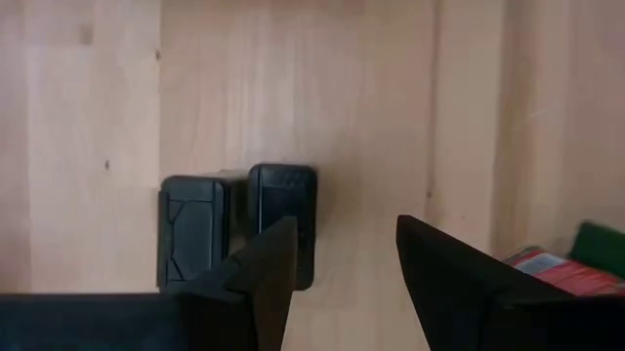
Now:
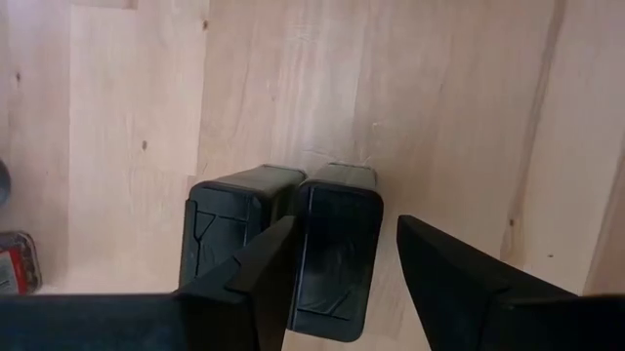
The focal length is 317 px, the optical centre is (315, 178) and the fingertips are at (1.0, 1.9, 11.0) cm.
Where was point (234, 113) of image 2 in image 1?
[190, 129]
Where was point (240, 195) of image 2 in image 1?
[205, 181]
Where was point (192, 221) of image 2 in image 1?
[165, 209]
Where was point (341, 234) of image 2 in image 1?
[287, 202]
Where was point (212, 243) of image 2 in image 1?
[183, 224]
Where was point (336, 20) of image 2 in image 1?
[271, 46]
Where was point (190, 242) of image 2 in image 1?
[165, 227]
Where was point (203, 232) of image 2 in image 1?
[175, 216]
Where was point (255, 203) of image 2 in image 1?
[217, 187]
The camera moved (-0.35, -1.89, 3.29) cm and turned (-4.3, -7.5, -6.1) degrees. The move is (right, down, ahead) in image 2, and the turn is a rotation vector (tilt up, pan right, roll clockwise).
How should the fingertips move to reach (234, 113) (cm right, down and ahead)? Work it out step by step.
In image 1: (190, 129)
Lens distortion: small
Without the rotation = (190, 129) rotated by (4.3, 7.5, 6.1) degrees = (241, 96)
Disparity in y = 96 - 113 = -17 px
Pixels from centre = 96 - 178 = -82 px
Depth = (focal length · move down - pixels from centre · move ahead) / disparity = (317 · (-1.89) - (-82) · 3.29) / (-17) = (-599.13 - (-269.78)) / (-17) = -329.35 / (-17) = 19.4 cm
Right of the camera = (x - centre x) · depth / focal length = (234 - 315) · 19.4 / 317 = -5.0 cm
Down from the camera = (y - centre y) · depth / focal length = (113 - 178) · 19.4 / 317 = -4.0 cm
Offset = (right, down, depth) - fingertips = (-5.0, -4.0, 19.4) - (1.0, 1.9, 11.0) = (-6.0, -5.9, 8.4) cm
Is that point where the fingertips would close? no
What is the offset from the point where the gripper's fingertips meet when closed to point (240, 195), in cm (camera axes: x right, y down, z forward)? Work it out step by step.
In image 1: (205, 181)
Lens distortion: small
Without the rotation = (205, 181) rotated by (4.3, 7.5, 6.1) degrees = (251, 148)
Disparity in y = 148 - 195 = -47 px
Pixels from centre = 148 - 178 = -30 px
Depth = (focal length · move down - pixels from centre · move ahead) / disparity = (317 · (-1.89) - (-30) · 3.29) / (-47) = (-599.13 - (-98.7)) / (-47) = -500.43 / (-47) = 10.6 cm
Right of the camera = (x - centre x) · depth / focal length = (240 - 315) · 10.6 / 317 = -2.5 cm
Down from the camera = (y - centre y) · depth / focal length = (195 - 178) · 10.6 / 317 = 0.6 cm
Offset = (right, down, depth) - fingertips = (-2.5, 0.6, 10.6) - (1.0, 1.9, 11.0) = (-3.5, -1.3, -0.4) cm
Is that point where the fingertips would close? maybe
